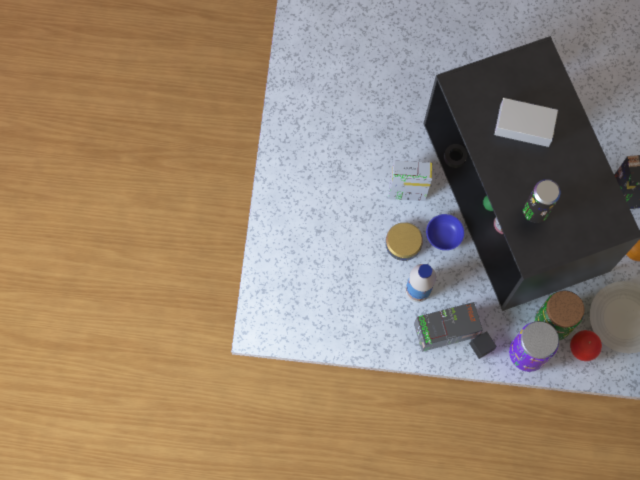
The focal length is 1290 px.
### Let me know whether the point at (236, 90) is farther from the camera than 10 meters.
nope

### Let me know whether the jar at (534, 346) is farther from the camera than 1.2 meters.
yep

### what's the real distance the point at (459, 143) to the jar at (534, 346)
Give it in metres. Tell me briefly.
Best guess: 0.55 meters.

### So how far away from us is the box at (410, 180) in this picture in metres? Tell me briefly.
About 2.88 meters.

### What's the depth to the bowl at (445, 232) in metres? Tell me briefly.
2.99 meters.

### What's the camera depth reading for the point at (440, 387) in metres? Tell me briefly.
Roughly 3.65 meters from the viewpoint.

